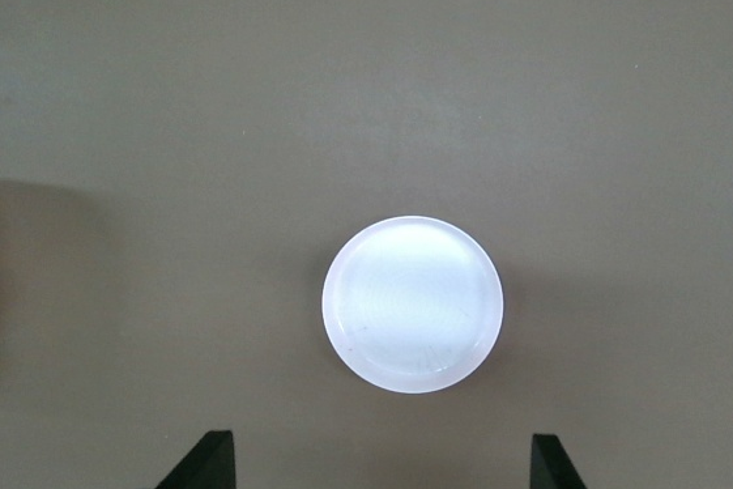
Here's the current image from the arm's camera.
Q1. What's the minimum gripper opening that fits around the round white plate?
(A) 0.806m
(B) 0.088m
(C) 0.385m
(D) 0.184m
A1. (D) 0.184m

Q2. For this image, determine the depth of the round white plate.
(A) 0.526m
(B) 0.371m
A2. (A) 0.526m

